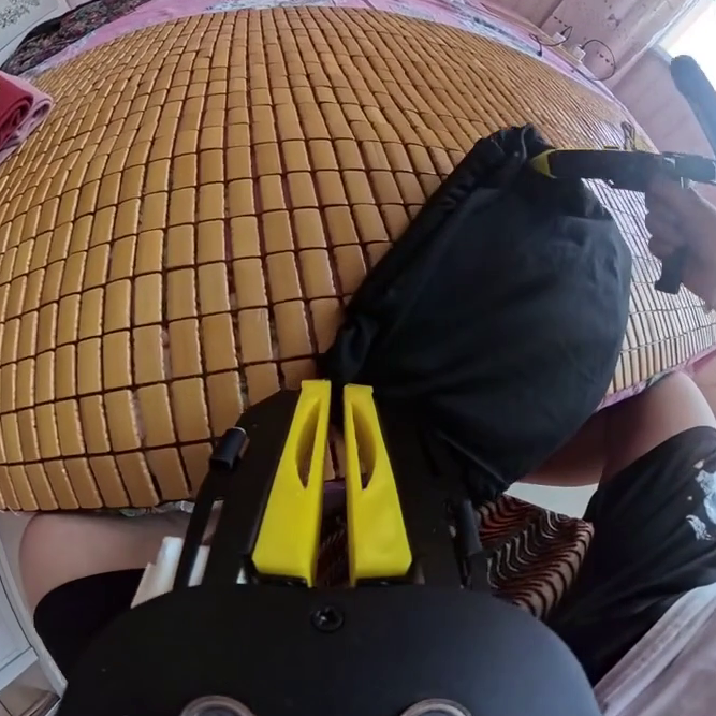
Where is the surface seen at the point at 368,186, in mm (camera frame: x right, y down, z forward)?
(11, -150, 242)

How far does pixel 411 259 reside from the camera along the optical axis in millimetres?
206

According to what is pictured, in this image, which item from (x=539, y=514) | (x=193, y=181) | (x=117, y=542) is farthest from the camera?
(x=539, y=514)

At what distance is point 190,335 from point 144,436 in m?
0.074

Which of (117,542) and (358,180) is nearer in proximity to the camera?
(117,542)

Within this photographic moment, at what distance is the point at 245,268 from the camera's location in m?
0.203

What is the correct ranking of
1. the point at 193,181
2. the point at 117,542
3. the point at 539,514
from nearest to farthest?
the point at 117,542
the point at 193,181
the point at 539,514

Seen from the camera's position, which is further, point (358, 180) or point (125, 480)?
point (358, 180)

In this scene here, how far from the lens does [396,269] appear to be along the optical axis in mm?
207

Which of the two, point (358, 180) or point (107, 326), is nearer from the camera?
point (107, 326)

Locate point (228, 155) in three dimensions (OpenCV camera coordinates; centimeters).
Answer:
(-11.3, -18.4, 22.2)

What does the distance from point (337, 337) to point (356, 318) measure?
0.061 feet

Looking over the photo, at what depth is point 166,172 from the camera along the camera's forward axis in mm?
205

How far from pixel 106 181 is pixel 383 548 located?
340mm

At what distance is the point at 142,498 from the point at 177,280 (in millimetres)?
154

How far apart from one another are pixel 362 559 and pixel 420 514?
19 mm

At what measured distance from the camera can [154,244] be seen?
0.624 feet

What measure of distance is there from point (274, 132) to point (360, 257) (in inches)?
6.37

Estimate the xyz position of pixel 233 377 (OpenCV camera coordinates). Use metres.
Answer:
(-0.079, 0.012, 0.183)

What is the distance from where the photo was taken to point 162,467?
6.40 inches

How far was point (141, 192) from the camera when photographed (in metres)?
0.197

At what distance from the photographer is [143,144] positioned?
0.208 meters

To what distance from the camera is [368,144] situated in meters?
0.255
